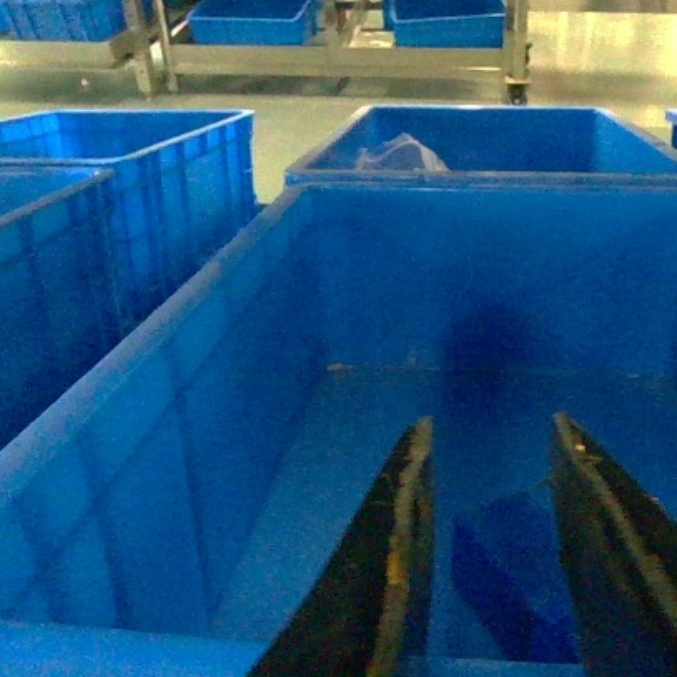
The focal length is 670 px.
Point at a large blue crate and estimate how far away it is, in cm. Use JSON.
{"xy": [571, 145], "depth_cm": 94.0}
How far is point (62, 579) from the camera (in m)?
0.194
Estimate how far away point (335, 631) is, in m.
0.063
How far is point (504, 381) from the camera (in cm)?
53.7
